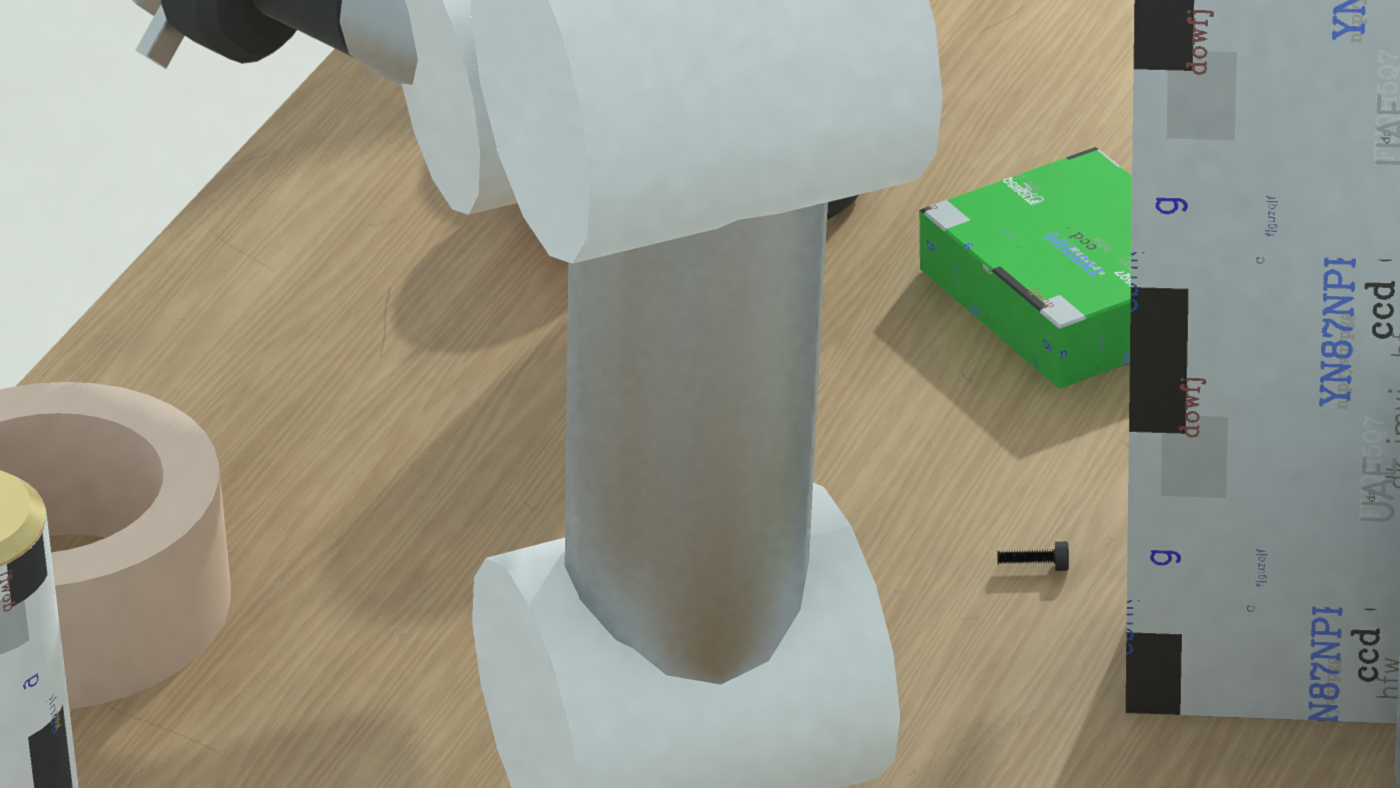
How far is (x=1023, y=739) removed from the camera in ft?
5.892

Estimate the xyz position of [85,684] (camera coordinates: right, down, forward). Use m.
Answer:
(-0.191, 0.090, 1.819)

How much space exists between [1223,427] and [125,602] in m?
0.344

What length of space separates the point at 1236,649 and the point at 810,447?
1.070ft

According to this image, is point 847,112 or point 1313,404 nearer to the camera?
point 847,112

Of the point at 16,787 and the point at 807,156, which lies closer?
the point at 807,156

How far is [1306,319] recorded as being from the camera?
171.4cm

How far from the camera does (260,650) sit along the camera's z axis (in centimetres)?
184.5

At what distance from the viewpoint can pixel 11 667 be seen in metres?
1.688

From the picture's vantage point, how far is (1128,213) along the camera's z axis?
6.525 ft

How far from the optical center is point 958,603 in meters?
1.854

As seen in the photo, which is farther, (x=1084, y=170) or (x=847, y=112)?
(x=1084, y=170)

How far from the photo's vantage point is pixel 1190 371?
172.9 centimetres

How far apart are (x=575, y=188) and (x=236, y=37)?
549mm

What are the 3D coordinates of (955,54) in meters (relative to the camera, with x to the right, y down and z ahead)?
(0.093, -0.123, 2.127)

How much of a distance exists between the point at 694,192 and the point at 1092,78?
0.737 m

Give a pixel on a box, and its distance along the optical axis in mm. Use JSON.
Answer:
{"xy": [1042, 262], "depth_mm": 1966}

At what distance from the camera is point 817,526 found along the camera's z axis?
154.5 cm
